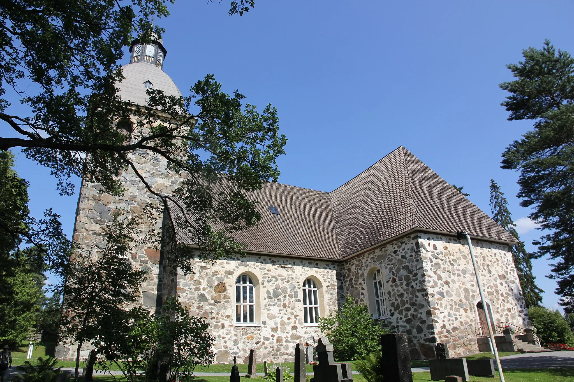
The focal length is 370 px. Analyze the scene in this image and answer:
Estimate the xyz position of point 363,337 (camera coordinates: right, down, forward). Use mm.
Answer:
(2985, 5719, 14375)

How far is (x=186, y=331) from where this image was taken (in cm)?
750

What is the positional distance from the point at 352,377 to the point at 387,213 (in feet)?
28.0

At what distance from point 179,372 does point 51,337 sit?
396 centimetres

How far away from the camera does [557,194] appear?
13281 millimetres

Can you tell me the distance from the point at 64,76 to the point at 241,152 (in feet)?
14.7

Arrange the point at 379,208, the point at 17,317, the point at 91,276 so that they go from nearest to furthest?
the point at 91,276, the point at 379,208, the point at 17,317

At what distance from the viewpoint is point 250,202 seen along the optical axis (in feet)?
32.7

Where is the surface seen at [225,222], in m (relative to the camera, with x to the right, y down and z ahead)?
(-1.67, 0.86, 9.99)

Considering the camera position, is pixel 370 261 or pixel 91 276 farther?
pixel 370 261

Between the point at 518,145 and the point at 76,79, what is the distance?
1569 cm

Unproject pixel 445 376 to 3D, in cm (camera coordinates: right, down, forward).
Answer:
(399, 468, 928)

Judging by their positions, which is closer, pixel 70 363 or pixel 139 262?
pixel 70 363

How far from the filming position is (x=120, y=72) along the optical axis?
30.4ft

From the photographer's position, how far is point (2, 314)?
2242cm

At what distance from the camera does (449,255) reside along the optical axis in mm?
14867

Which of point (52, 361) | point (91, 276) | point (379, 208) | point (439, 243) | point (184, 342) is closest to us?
point (184, 342)

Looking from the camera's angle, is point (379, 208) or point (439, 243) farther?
point (379, 208)

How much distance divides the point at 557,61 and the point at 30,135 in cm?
1860

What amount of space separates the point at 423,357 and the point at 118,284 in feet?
35.0

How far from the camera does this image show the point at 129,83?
19.2 m

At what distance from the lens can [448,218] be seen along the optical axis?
52.1 ft

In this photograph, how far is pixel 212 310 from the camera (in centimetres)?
1430
